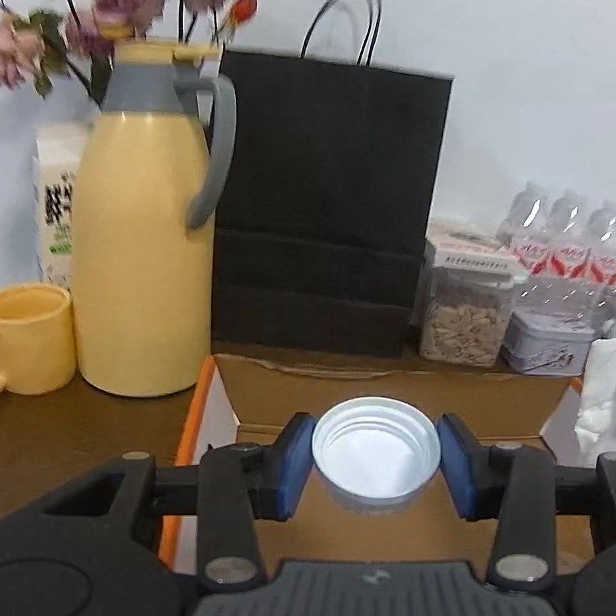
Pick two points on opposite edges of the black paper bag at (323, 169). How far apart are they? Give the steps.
Actual span ~ 32.8 cm
Edge pixels: (299, 350), (338, 61)
Apparent span = sqrt((338 - 299)**2 + (350 - 61)**2) = 292 px
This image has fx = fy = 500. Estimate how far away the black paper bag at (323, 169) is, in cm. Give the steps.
Distance from the camera = focal length * actual span / apparent span = 500 * 32.8 / 292 = 56.2 cm
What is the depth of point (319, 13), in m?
0.542
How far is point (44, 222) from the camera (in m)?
0.424
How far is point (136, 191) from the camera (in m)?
0.361
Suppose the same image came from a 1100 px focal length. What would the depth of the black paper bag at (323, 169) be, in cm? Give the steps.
Distance from the camera = focal length * actual span / apparent span = 1100 * 32.8 / 292 = 123.6 cm
